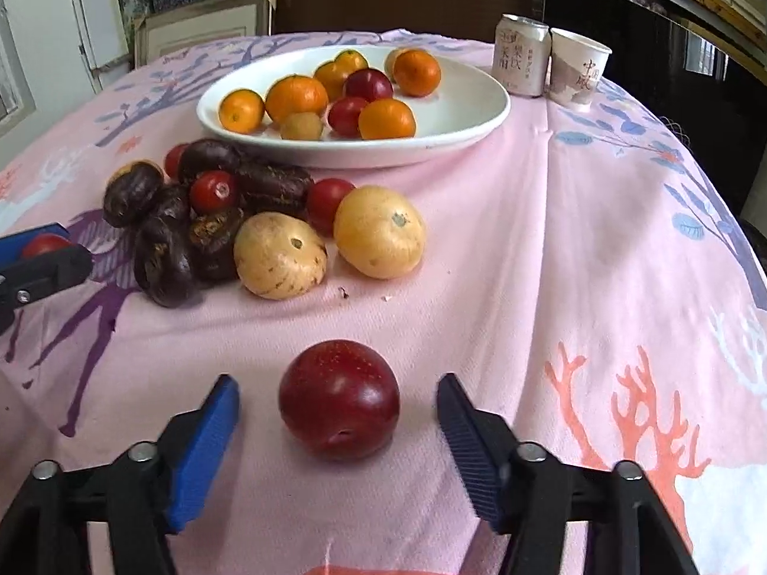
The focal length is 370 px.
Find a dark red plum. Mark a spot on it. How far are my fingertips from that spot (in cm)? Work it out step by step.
Where the fingertips would meet: pixel (342, 387), depth ≈ 12.9 cm
Dark red plum: pixel (340, 408), depth ≈ 9.9 cm
Forward = object depth - fingertip depth = 9.9 - 12.9 = -3.0 cm
Right of the fingertips ≈ -0.1 cm
Down from the fingertips ≈ -0.2 cm
Distance = sqrt(forward^2 + right^2 + down^2) = sqrt((-3.0)^2 + (-0.1)^2 + (-0.2)^2) = 3.0 cm
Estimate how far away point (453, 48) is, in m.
0.444
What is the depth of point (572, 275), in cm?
15.9
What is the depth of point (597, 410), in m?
0.115
